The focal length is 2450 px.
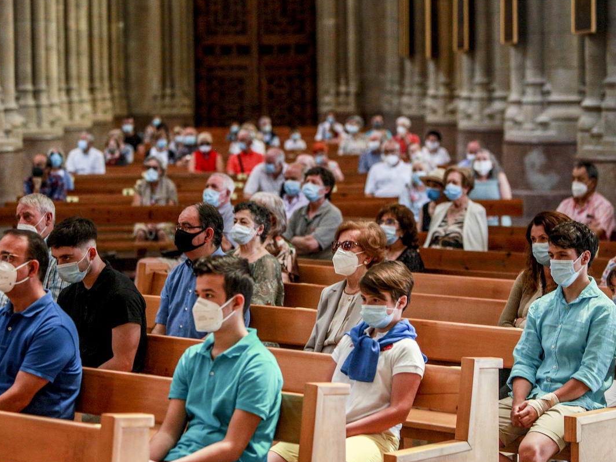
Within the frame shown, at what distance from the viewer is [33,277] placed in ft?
33.1

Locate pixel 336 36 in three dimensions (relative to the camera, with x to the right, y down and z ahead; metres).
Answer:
(0.72, -4.95, 62.38)

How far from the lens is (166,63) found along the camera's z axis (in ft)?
204

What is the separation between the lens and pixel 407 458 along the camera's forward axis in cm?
916

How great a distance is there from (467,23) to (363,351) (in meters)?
32.4

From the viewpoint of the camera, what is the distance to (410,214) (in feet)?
49.9

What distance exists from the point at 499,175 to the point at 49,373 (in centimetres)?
1617

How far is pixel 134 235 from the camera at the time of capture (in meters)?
26.3

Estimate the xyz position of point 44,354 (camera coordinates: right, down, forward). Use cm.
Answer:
(-105, 49, 977)

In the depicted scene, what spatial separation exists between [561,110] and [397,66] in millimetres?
27633

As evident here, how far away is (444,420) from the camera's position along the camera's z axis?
37.2ft

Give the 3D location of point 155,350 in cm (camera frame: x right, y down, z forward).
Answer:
(-71, 56, 1136)

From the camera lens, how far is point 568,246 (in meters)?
10.7

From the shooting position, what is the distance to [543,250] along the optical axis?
12.0m

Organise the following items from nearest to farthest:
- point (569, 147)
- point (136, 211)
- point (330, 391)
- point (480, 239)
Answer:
point (330, 391), point (480, 239), point (136, 211), point (569, 147)

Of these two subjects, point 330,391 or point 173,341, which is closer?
point 330,391

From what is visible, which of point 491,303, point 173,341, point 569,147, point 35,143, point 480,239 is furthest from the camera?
point 35,143

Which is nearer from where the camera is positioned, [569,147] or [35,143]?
[569,147]

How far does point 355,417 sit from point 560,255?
53.5 inches

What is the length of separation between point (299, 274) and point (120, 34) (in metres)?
45.7

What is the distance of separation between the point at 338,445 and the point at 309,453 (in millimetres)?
209

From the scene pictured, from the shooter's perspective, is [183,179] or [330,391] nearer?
[330,391]

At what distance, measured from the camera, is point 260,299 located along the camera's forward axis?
13.7 metres
